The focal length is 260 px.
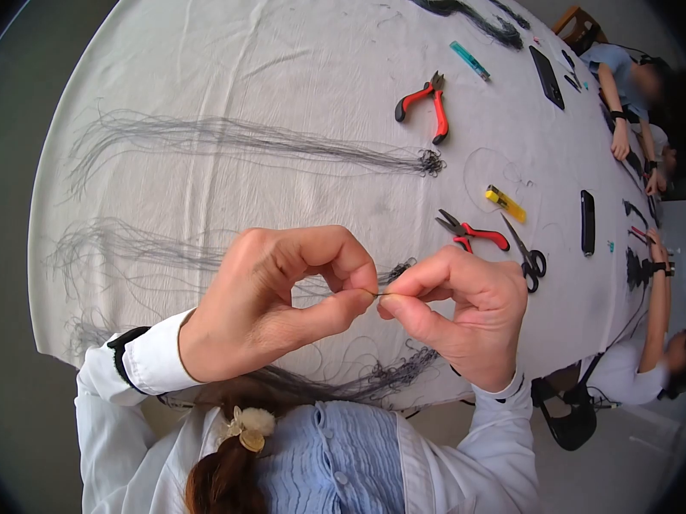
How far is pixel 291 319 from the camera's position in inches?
4.57

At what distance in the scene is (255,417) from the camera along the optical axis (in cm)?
17.2

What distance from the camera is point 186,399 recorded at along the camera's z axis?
23.8cm

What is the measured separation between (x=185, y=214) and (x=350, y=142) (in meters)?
0.192

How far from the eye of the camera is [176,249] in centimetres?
23.4

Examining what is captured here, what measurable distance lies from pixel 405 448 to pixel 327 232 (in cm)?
20.1

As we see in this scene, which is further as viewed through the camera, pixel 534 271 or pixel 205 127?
pixel 534 271

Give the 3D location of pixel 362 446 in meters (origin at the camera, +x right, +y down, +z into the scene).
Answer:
(0.017, 0.157, 0.176)

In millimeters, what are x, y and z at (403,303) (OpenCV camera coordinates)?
(32, 25, 136)

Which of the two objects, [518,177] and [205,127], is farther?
[518,177]

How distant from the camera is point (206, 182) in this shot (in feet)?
0.778

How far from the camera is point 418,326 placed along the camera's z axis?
13.1 centimetres

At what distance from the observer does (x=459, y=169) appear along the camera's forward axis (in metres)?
0.300

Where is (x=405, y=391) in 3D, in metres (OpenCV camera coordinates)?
(0.080, 0.169, 0.294)

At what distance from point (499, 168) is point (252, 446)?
0.431m

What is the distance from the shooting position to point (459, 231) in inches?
11.58

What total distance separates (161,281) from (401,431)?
0.290 m

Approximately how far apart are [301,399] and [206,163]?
0.896 ft

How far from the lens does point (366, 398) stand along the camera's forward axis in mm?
283

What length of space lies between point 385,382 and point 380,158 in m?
0.259
